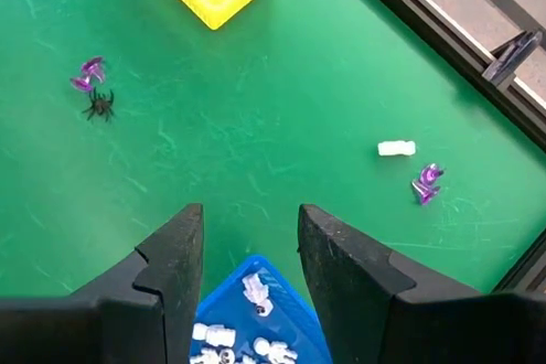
Q1. If this image were displayed mirrored, would the black spider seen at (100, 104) show up on the left or right half?
A1. right

Q2. From the camera's view, which side of the gripper, right or left, is the same side the black spider is on?
A2. left

